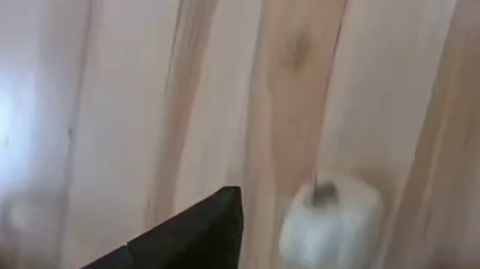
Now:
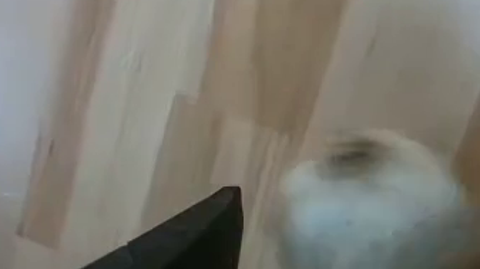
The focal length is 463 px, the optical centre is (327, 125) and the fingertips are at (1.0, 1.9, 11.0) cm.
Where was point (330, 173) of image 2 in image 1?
[311, 201]
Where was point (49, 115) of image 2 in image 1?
[153, 182]
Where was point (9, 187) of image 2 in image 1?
[131, 227]
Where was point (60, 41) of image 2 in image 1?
[158, 141]
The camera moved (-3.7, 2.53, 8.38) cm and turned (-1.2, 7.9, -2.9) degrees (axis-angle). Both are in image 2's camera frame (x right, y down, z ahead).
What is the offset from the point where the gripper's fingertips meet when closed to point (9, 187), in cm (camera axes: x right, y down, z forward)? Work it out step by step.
Match in image 1: (131, 227)
Lens distortion: small, but there's too little parallax to triangulate reliably
Depth ≈ 16.0 cm
Right of the camera = (x - centre x) · depth / focal length = (9 - 327) · 16.0 / 463 = -11.0 cm
Down from the camera = (y - centre y) · depth / focal length = (187 - 125) · 16.0 / 463 = 2.1 cm
Offset = (right, down, depth) - fingertips = (-11.0, 2.1, 16.0) - (1.0, 1.9, 11.0) = (-12.0, 0.2, 5.0) cm
If I closed now, would that point be between the fingertips? no
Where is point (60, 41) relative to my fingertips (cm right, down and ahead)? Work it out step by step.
Match in image 1: (158, 141)
Lens distortion: small
With the camera's turn undone = (158, 141) rotated by (1.2, -7.9, 2.9) degrees = (81, 121)
Disparity in y = 121 - 41 = 80 px
Pixels from centre = 121 - 125 = -4 px
Depth = (focal length · move down - pixels from centre · move ahead) / disparity = (463 · 2.53 - (-4) · 8.38) / 80 = (1171.39 - (-33.52)) / 80 = 1204.91 / 80 = 15.1 cm
Right of the camera = (x - centre x) · depth / focal length = (60 - 327) · 15.1 / 463 = -8.7 cm
Down from the camera = (y - centre y) · depth / focal length = (41 - 125) · 15.1 / 463 = -2.7 cm
Offset = (right, down, depth) - fingertips = (-8.7, -2.7, 15.1) - (1.0, 1.9, 11.0) = (-9.7, -4.6, 4.1) cm
If I closed now, would that point be between the fingertips? no
